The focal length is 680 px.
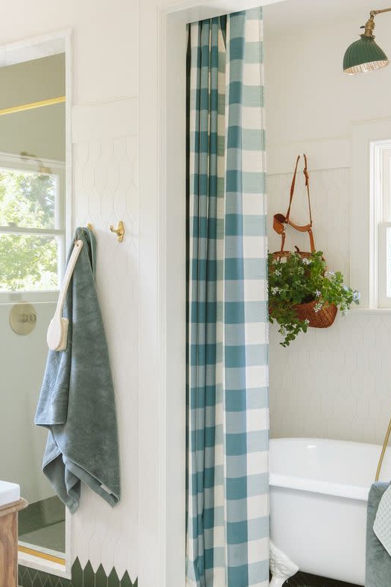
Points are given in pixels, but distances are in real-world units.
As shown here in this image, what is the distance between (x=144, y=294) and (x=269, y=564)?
1362 mm

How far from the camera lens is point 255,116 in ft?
9.40

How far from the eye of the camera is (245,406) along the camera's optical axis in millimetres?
2812

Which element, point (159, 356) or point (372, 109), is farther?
point (372, 109)

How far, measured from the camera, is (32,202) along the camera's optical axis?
3.33 meters

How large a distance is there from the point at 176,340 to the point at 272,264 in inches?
48.2

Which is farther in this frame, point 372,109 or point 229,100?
point 372,109

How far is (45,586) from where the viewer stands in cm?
320

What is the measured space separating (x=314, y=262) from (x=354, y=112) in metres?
0.91

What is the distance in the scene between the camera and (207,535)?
2929 mm

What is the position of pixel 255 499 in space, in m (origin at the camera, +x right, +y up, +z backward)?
(0.25, -0.87, -2.84)

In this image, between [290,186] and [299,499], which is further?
[290,186]

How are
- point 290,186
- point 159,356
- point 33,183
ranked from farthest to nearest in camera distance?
point 290,186 → point 33,183 → point 159,356

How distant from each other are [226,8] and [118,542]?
225 cm

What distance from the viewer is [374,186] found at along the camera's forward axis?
390cm

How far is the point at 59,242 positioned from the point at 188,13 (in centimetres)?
117

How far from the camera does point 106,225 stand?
299 centimetres

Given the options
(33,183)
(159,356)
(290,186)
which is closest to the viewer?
(159,356)

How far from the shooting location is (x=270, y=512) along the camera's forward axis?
3093mm

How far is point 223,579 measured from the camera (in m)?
2.92

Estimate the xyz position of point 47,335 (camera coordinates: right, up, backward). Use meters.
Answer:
(-0.65, -0.18, -3.00)

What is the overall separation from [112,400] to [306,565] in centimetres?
115

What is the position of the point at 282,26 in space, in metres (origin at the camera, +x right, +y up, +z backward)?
(0.51, 1.56, -4.04)
